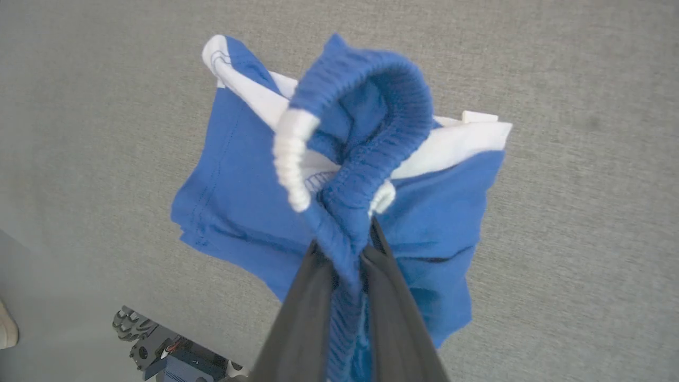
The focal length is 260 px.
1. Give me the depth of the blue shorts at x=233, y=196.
Its depth is about 189 mm.
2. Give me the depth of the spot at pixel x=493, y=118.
Its depth is about 155 mm.
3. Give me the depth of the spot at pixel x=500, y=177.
Its depth is about 154 mm.
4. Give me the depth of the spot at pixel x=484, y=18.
Its depth is about 160 mm.
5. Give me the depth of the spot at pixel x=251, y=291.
Its depth is about 201 mm.
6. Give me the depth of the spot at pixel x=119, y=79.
Its depth is about 233 mm.
